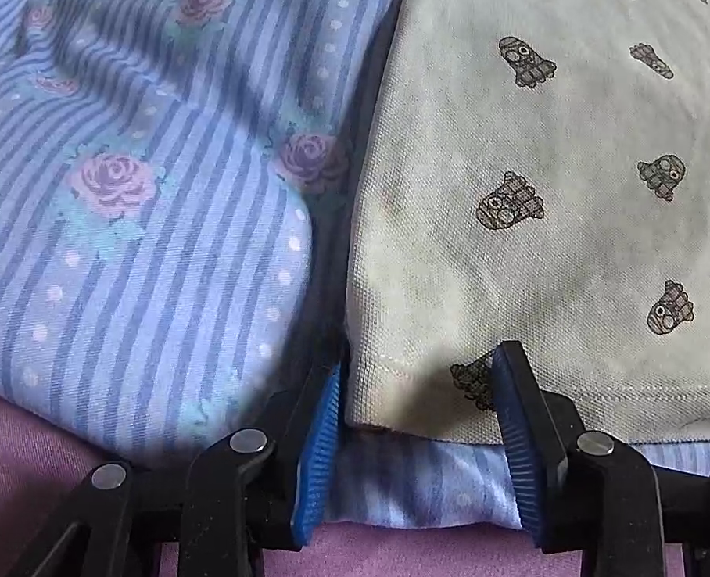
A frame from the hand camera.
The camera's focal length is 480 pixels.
<question>How much distance separates the camera from the shirt @ column 623, row 138?</question>
<answer>around 14.3 centimeters</answer>
<question>I want the one farther from the camera, the surface at column 166, row 525 or the surface at column 221, row 357.</question>
<answer>the surface at column 221, row 357</answer>
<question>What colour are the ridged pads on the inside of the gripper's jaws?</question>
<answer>The ridged pads are blue.</answer>
<question>Please give distance of the surface at column 166, row 525 from the surface at column 394, row 460.</question>
<answer>around 5.7 centimeters</answer>
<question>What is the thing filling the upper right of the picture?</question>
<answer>A cream garment with small printed figures</answer>
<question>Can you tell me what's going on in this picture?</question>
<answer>A black gripper with blue ridged pads is positioned at the hem of a cream garment printed with small rocket-like figures, which lies on blue striped floral fabric over a purple surface.</answer>
